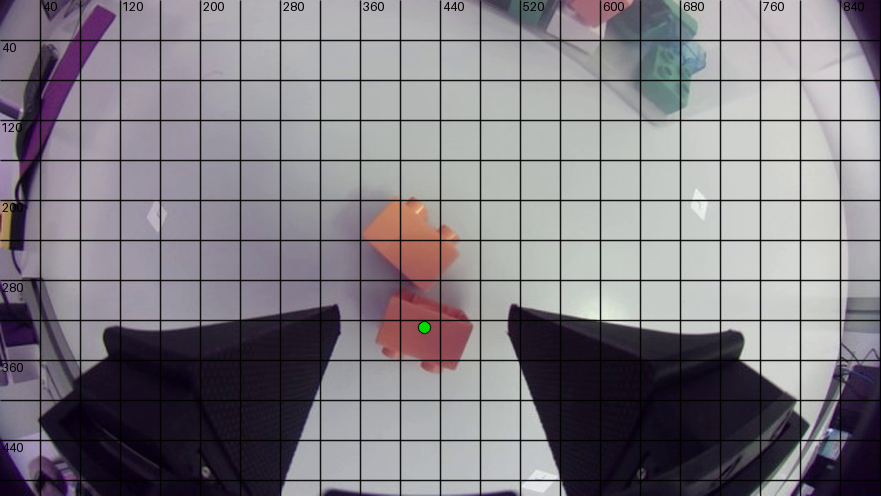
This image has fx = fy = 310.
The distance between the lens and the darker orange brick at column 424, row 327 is 108 mm.
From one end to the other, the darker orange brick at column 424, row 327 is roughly 31 mm.
